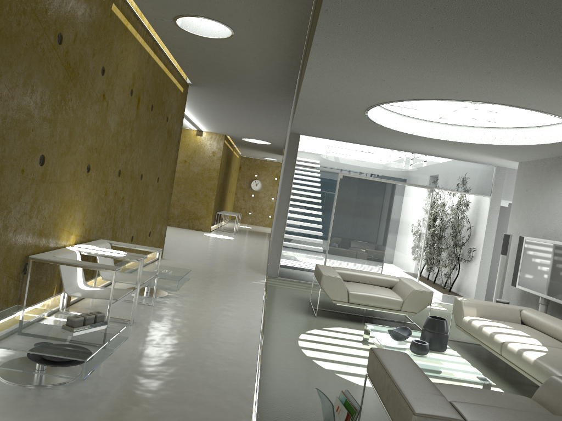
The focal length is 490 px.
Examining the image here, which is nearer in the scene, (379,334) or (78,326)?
(78,326)

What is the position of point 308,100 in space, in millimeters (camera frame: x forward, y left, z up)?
(5956, -339, 1353)

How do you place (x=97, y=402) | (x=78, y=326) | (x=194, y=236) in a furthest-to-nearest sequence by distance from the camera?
(x=194, y=236) > (x=78, y=326) > (x=97, y=402)

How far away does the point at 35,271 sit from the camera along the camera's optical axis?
164 inches

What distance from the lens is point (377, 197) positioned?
9023mm

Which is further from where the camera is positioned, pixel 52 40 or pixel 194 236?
pixel 194 236

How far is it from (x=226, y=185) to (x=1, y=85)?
1610 cm

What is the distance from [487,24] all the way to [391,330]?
303cm

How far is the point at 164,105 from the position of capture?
7.61 meters

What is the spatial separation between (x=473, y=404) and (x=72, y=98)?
3941 mm

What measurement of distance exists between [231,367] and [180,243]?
8.17 m

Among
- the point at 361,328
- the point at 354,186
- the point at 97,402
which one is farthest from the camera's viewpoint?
the point at 354,186

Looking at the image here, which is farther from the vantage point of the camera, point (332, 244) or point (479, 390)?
point (332, 244)

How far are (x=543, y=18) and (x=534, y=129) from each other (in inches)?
163

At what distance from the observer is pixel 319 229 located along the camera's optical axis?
357 inches

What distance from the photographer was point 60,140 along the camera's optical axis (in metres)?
4.23

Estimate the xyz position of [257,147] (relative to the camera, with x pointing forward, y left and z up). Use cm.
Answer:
(1876, 90, 242)

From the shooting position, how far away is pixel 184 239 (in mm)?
13037

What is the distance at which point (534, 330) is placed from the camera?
5484mm

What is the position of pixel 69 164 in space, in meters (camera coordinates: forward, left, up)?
(4.50, 1.96, 0.43)

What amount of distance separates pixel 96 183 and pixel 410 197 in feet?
19.0

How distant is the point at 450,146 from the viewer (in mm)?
7685

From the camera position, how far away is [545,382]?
3211 millimetres
